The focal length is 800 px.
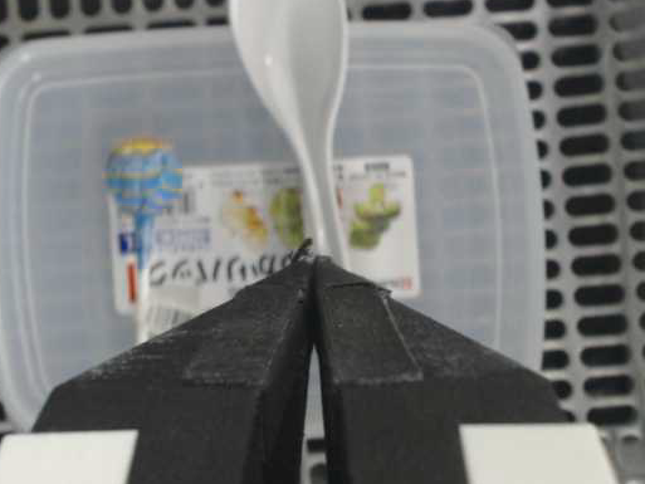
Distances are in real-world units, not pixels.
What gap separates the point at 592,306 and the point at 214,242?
0.183 meters

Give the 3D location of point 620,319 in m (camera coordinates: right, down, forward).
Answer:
(0.138, 0.036, 0.369)

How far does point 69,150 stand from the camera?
0.303 metres

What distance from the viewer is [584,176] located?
371 millimetres

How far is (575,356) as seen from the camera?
363 millimetres

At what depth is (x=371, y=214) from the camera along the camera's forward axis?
0.986 ft

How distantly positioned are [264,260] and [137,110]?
0.248 feet

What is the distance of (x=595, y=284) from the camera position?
0.365 meters

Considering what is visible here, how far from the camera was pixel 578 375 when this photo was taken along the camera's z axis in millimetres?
363

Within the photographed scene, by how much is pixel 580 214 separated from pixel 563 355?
2.59 inches

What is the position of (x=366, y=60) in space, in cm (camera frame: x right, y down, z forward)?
(1.7, -6.9, 30.4)

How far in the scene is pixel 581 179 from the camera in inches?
14.59

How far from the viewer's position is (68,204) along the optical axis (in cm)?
30.2

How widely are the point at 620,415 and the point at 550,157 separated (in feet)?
0.409

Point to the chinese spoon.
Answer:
[294, 59]
